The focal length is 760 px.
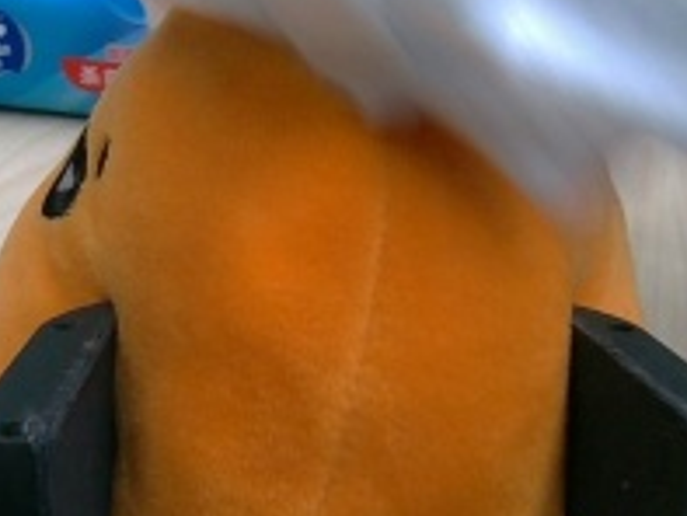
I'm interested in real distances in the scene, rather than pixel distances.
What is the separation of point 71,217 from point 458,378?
5.2 centimetres

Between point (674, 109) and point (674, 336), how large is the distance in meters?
0.202

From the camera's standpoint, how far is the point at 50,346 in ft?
0.255

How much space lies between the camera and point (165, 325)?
0.080m

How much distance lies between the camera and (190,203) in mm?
82

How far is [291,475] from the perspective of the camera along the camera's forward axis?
0.074 m

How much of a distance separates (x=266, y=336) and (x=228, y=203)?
1.5 centimetres

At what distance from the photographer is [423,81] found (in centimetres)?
8.1

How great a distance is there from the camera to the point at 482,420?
7.9 cm

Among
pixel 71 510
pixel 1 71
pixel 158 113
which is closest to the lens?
pixel 71 510

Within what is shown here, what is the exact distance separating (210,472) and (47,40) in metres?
0.257

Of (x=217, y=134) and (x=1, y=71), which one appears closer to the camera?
(x=217, y=134)

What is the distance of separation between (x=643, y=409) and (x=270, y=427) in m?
0.038

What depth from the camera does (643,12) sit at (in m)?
0.076

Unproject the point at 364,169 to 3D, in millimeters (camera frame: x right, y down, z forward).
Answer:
(2, -9, 81)

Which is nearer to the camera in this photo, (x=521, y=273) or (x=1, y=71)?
(x=521, y=273)

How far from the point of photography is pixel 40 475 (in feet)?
0.202

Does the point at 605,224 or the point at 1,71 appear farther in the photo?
the point at 1,71

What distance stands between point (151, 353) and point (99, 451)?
0.012m

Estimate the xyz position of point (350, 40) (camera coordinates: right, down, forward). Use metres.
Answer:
(0.000, -0.022, 0.080)

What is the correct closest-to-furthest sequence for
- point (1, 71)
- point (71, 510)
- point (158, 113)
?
point (71, 510) < point (158, 113) < point (1, 71)

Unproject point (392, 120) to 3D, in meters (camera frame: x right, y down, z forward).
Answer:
(0.005, -0.015, 0.084)

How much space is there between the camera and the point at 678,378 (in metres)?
0.082
